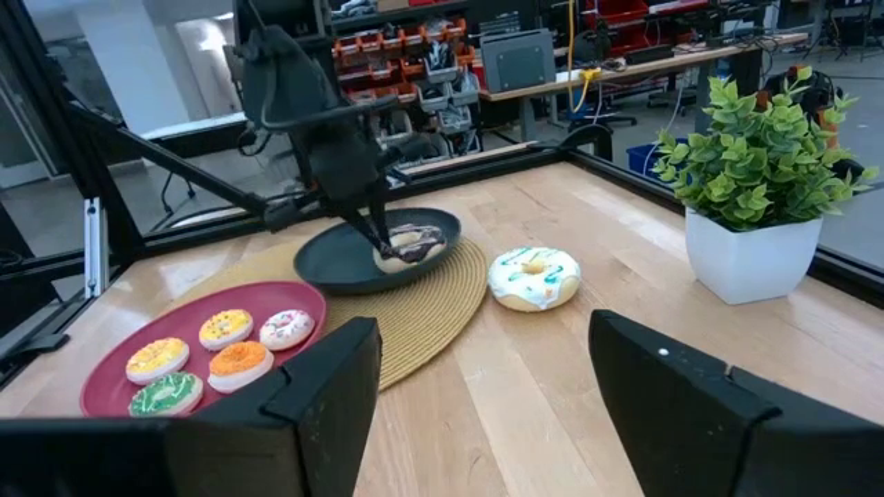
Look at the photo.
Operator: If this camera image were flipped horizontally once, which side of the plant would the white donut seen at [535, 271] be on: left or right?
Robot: right
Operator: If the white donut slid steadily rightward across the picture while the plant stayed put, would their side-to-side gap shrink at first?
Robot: yes
